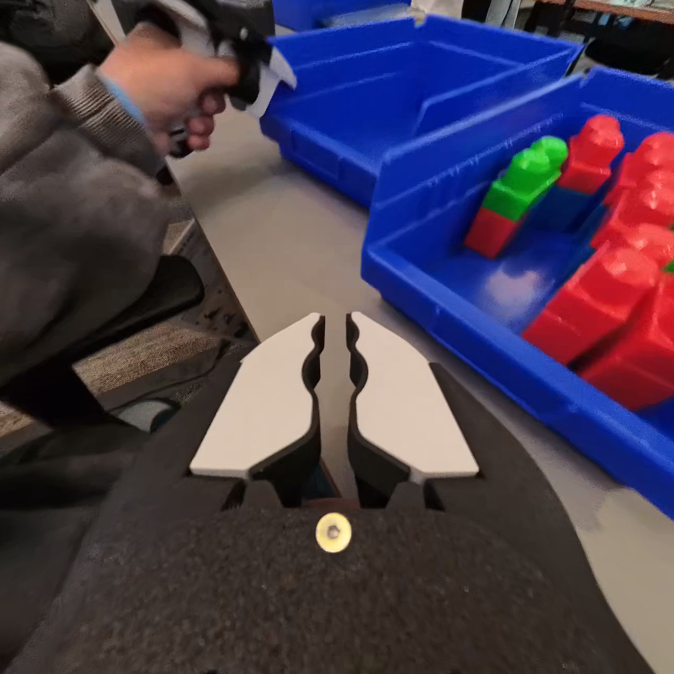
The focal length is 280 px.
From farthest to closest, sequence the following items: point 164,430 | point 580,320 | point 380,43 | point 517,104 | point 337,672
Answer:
1. point 380,43
2. point 517,104
3. point 580,320
4. point 164,430
5. point 337,672

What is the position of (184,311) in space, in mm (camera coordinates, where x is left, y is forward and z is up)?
(132, 243, 22)

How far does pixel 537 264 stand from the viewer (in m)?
0.26

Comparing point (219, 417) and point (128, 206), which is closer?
point (219, 417)

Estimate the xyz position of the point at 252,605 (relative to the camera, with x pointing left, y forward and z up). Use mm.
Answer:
(12, 41, -39)

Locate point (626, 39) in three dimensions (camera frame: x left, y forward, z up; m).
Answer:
(-1.672, 1.636, 1.719)

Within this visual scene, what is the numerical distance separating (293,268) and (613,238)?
9.23 inches

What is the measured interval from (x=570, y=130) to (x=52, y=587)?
0.53 m

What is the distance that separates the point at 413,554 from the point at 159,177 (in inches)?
61.32

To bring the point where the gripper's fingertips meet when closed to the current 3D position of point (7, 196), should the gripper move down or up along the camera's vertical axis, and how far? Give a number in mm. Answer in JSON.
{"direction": "up", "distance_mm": 72}

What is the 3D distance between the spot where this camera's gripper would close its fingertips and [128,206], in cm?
18.8

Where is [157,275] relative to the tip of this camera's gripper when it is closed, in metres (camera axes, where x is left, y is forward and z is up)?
(0.158, 0.107, 0.045)

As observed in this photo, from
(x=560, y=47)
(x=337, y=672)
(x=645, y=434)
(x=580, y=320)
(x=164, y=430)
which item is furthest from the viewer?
(x=560, y=47)

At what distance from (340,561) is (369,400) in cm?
4.0

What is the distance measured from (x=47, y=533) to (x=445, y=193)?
33.8 centimetres

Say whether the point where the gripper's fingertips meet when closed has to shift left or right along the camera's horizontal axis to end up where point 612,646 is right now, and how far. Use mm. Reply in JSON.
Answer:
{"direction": "right", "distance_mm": 40}

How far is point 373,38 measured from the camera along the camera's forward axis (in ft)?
1.14

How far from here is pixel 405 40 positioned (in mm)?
377

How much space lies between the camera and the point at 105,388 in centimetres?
93.2

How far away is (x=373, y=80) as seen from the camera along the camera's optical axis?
378 mm

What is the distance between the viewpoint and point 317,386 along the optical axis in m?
0.18

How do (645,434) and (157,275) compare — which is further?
(157,275)

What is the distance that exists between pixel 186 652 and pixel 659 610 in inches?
8.11

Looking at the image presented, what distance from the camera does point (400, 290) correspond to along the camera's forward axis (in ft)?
0.59

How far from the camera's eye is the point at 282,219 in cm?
28.7

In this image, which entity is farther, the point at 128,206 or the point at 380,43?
the point at 380,43

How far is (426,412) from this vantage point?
77 millimetres
